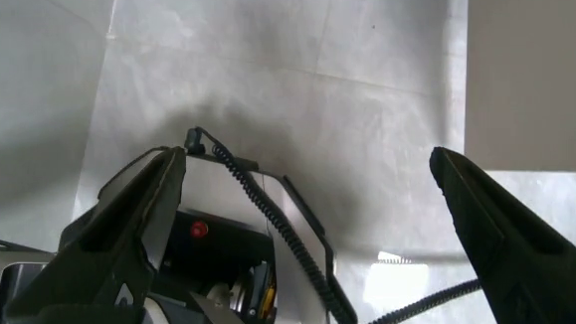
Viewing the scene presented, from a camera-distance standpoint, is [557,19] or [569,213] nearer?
[557,19]

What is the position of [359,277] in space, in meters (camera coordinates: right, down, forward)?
(0.178, 0.289, 0.812)

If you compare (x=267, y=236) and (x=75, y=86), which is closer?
(x=267, y=236)

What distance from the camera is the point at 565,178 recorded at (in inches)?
28.33

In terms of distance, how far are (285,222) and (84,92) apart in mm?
680

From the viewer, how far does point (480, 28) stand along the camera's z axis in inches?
22.55

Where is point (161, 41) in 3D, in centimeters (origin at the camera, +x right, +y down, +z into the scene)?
(-34.6, -33.1, 88.8)

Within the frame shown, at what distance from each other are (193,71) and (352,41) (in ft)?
1.382

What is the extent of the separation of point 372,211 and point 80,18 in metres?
0.850

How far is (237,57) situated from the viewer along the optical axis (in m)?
0.852

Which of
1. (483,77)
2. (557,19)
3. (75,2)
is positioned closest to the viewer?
(557,19)

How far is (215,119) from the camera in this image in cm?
85.9

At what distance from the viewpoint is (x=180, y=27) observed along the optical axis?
2.878 ft

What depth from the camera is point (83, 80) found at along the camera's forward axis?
0.838m

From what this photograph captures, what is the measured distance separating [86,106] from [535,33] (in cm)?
97.2

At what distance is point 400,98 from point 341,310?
503 mm

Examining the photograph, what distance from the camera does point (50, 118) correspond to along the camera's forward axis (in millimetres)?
776

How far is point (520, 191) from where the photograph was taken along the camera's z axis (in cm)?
73.4

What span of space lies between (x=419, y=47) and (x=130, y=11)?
76.9 centimetres

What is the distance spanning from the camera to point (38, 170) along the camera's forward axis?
78.2 centimetres

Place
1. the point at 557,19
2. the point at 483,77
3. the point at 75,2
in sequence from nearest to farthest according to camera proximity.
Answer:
the point at 557,19, the point at 483,77, the point at 75,2

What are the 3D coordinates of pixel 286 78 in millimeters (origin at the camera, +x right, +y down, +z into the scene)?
(-6, -214, 830)
